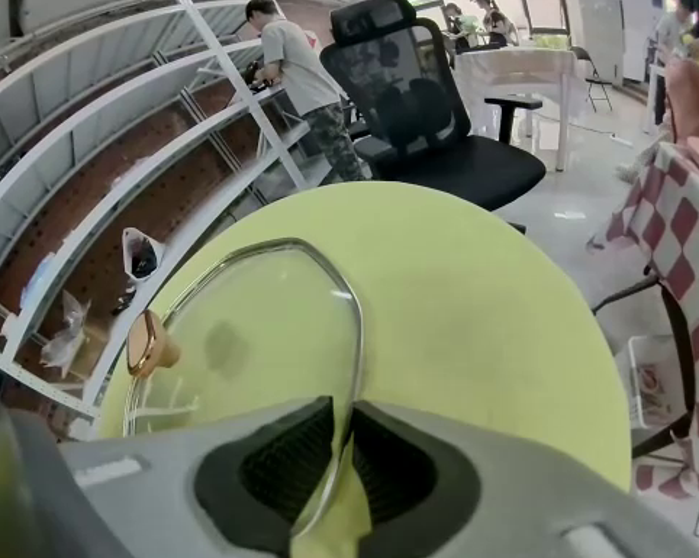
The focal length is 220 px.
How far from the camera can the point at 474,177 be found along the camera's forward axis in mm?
643

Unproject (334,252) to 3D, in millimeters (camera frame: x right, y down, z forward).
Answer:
(-14, -24, 197)

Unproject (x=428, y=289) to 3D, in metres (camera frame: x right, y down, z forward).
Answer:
(0.052, 0.006, 0.139)

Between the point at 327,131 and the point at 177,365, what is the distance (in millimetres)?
1527

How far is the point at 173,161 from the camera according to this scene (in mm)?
1333

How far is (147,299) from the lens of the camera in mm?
822

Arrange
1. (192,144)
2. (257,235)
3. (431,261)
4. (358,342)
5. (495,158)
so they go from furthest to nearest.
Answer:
(192,144), (495,158), (257,235), (431,261), (358,342)

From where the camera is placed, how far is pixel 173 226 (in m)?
1.416

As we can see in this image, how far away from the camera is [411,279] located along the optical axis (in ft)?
0.491

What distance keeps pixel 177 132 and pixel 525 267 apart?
7.542ft

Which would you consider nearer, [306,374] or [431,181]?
[306,374]

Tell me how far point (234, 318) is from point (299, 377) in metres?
0.107

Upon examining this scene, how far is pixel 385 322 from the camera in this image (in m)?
0.136

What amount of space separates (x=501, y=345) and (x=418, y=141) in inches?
39.76

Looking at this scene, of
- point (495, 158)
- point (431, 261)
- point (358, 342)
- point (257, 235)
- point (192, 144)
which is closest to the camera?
point (358, 342)

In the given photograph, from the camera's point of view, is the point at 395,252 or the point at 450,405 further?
the point at 395,252

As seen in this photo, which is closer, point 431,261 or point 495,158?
point 431,261

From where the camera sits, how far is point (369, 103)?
0.772m

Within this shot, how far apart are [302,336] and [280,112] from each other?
9.573 ft

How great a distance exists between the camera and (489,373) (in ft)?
0.312

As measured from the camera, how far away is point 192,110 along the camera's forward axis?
1353mm

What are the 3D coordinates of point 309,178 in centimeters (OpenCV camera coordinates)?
(-39.0, -100.3, 207.4)

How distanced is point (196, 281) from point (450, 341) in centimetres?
31.5
